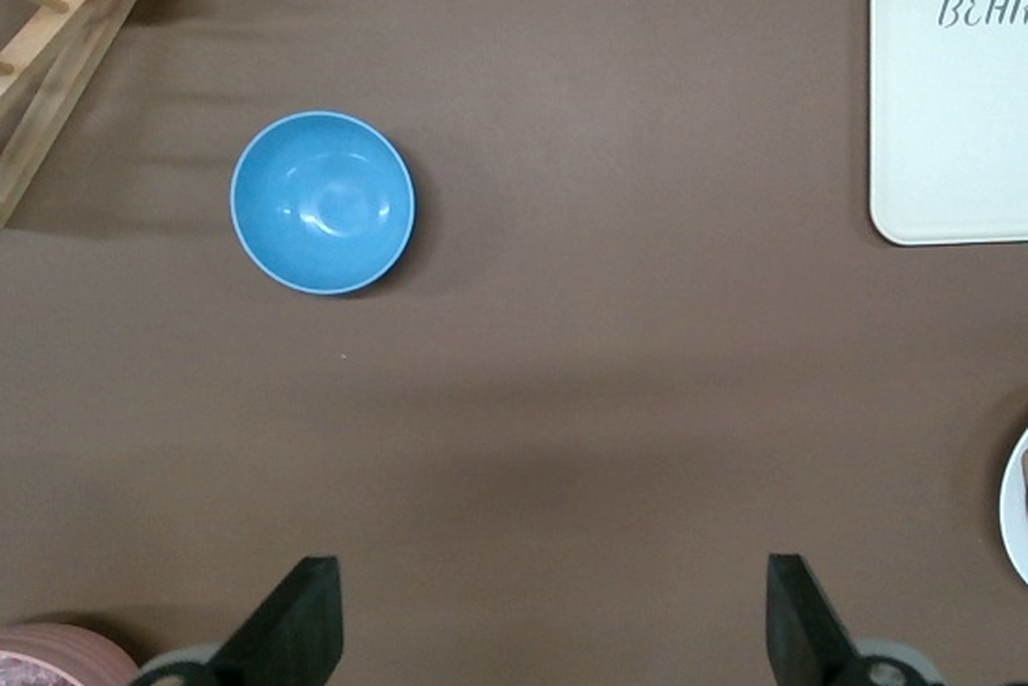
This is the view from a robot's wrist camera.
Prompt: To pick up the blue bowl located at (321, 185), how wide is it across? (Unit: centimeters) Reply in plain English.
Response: The real-world width of the blue bowl located at (321, 185) is close to 13 centimeters.

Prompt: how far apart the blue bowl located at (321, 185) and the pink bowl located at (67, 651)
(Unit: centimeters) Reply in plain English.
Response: The direct distance between the blue bowl located at (321, 185) and the pink bowl located at (67, 651) works out to 40 centimeters.

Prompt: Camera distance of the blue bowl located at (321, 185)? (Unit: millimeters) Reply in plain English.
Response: The camera sees the blue bowl located at (321, 185) at a depth of 568 millimeters.

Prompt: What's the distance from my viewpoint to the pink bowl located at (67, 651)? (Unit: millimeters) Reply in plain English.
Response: In this image, the depth of the pink bowl located at (67, 651) is roughly 547 millimeters.

